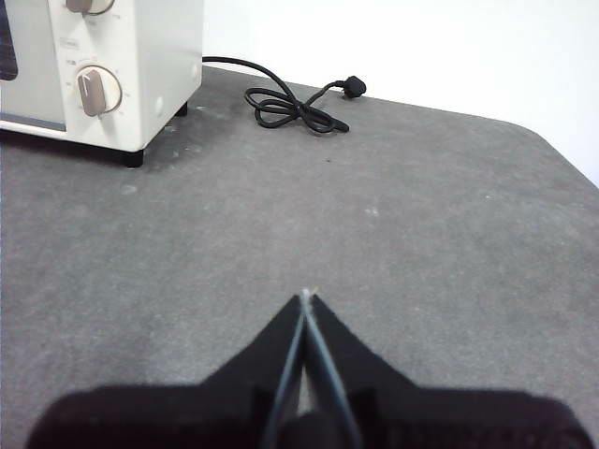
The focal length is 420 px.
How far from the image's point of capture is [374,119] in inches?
25.59

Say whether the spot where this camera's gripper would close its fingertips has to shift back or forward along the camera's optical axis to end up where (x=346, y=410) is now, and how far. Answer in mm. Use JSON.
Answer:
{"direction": "back", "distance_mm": 60}

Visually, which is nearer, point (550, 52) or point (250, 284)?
point (250, 284)

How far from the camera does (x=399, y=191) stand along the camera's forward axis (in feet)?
1.52

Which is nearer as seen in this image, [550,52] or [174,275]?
[174,275]

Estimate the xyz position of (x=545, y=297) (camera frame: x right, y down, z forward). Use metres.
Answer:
(0.197, 0.062, 0.350)

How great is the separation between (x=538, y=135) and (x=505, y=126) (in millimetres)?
59

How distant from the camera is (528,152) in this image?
64.6 centimetres

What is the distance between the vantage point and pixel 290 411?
0.10 m

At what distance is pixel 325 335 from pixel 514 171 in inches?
21.84

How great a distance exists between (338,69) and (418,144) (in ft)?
0.73

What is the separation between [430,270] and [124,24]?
30.4 centimetres

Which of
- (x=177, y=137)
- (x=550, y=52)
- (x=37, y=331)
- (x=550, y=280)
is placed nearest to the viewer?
(x=37, y=331)

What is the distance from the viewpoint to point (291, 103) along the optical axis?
566 mm

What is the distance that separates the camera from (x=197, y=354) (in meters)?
0.25

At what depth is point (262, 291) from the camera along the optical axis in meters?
0.30

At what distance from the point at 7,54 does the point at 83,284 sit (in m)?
0.20

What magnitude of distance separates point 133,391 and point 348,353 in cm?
4.7

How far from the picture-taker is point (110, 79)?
0.33 m

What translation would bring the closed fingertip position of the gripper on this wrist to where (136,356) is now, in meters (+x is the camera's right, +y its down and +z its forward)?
(-0.095, 0.049, 0.103)

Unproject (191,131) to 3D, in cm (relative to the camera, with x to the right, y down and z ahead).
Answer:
(-13.5, -10.8, 49.5)

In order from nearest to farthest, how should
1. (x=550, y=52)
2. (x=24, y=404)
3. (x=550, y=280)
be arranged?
(x=24, y=404)
(x=550, y=280)
(x=550, y=52)

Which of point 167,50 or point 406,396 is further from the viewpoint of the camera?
point 167,50

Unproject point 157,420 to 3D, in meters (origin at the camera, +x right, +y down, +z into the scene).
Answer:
(-0.018, 0.024, 0.052)

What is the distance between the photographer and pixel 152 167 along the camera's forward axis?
409 millimetres

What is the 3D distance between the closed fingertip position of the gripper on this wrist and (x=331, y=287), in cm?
18.3

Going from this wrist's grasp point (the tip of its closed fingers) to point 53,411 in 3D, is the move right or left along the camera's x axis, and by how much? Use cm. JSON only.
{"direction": "left", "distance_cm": 3.2}
